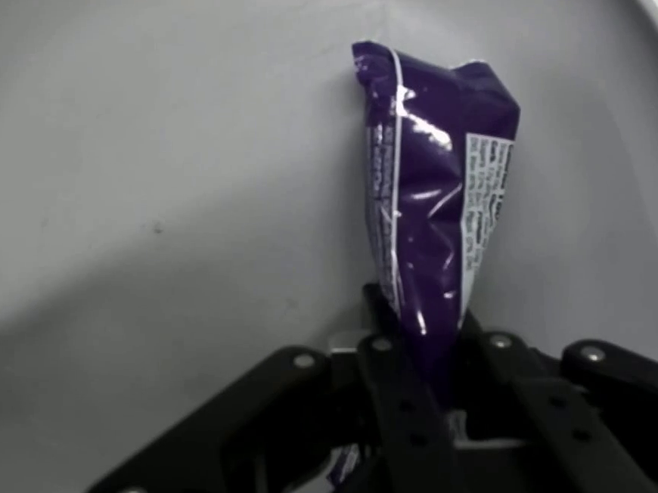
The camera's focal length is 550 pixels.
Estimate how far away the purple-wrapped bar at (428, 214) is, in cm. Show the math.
True span: about 3.4 cm
Endpoints: (367, 220), (501, 208)
Span in pixels = sqrt((501 - 367)^2 + (220 - 208)^2) = 135 px
Distance = focal length * true span / span in pixels = 550 * 3.4 / 135 = 13.9 cm
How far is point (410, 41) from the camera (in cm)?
15.5
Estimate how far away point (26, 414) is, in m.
0.191
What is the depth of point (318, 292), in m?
0.175
